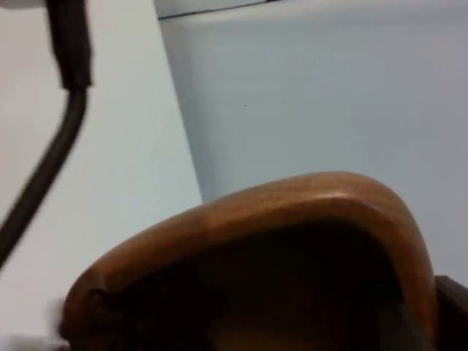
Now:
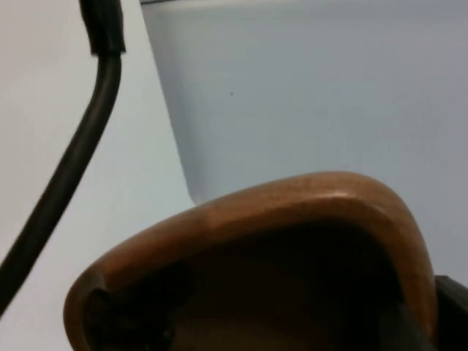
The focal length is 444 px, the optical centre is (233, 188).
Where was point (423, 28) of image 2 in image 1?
[424, 41]
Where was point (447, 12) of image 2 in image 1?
[447, 25]
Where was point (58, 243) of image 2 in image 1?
[67, 254]
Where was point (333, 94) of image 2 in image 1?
[337, 107]
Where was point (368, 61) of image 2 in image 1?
[370, 73]
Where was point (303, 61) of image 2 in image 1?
[307, 74]
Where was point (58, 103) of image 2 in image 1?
hidden
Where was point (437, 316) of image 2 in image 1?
on the gripper
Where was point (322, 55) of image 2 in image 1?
[325, 68]
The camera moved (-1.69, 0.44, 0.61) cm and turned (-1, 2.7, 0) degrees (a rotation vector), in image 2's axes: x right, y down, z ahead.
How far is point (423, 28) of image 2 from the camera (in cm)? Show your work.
Same point in image 1: (424, 41)
Lens distortion: small
Corrected for the turn = (424, 41) rotated by (1, -2.7, 0) degrees = (401, 35)
Disparity in x = 401 − 423 = -22 px
Pixels from centre = 401 − 233 = 168 px
Depth = (focal length × move right − pixels from centre × move ahead) ÷ disparity = (444 × (-1.69) − 168 × 0.61) ÷ (-22) = (-750.36 − 102.48) ÷ (-22) = -852.84 ÷ (-22) = 38.8 cm
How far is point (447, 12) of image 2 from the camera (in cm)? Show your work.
Same point in image 1: (447, 25)
Lens distortion: small
Corrected for the turn = (447, 25) rotated by (1, -2.7, 0) degrees = (423, 20)
Disparity in x = 423 − 447 = -24 px
Pixels from centre = 423 − 233 = 190 px
Depth = (focal length × move right − pixels from centre × move ahead) ÷ disparity = (444 × (-1.69) − 190 × 0.61) ÷ (-24) = (-750.36 − 115.9) ÷ (-24) = -866.26 ÷ (-24) = 36.1 cm
